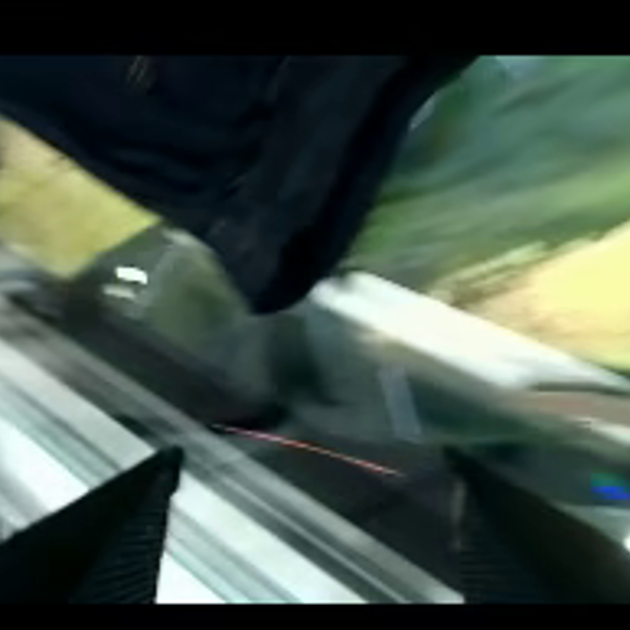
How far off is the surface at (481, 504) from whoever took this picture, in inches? 5.2
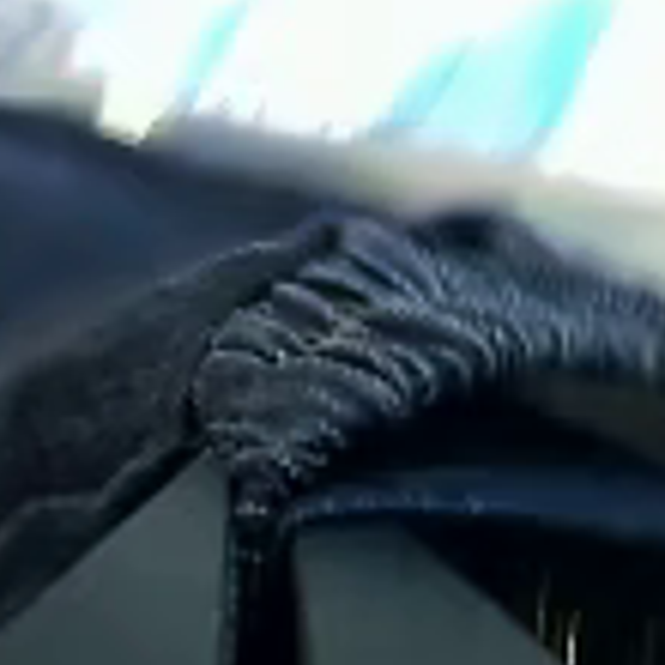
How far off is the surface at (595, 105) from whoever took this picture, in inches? 16.4
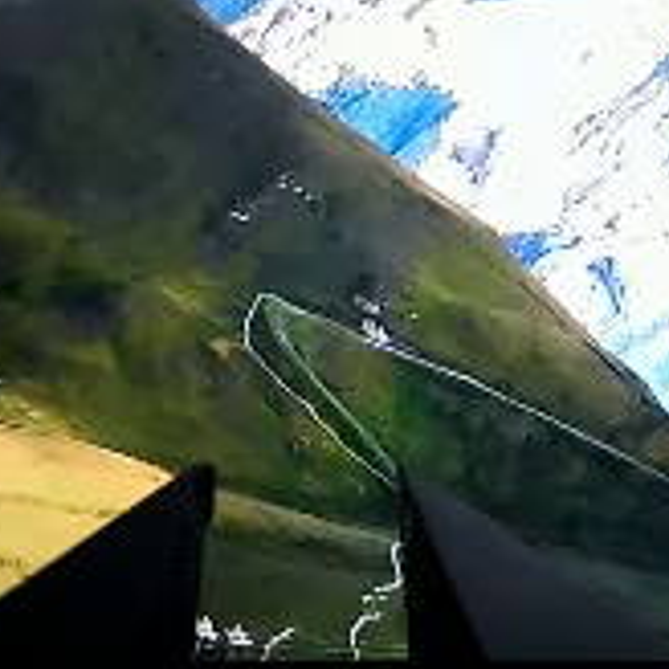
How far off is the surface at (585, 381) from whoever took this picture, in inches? 19.9
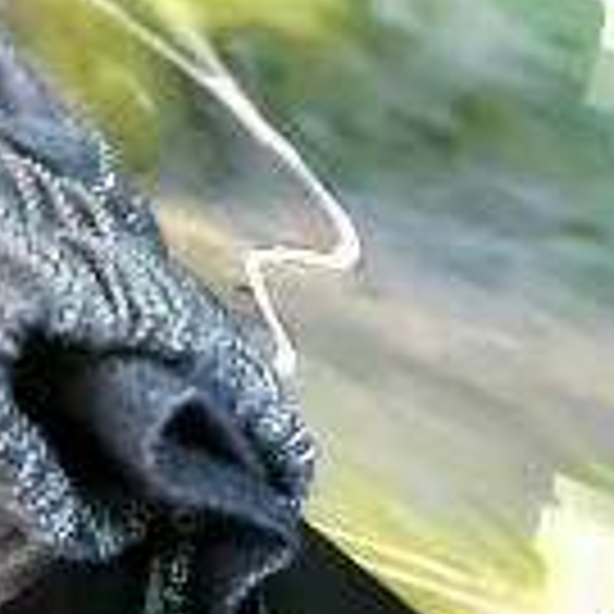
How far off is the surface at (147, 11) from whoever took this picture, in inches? 9.3
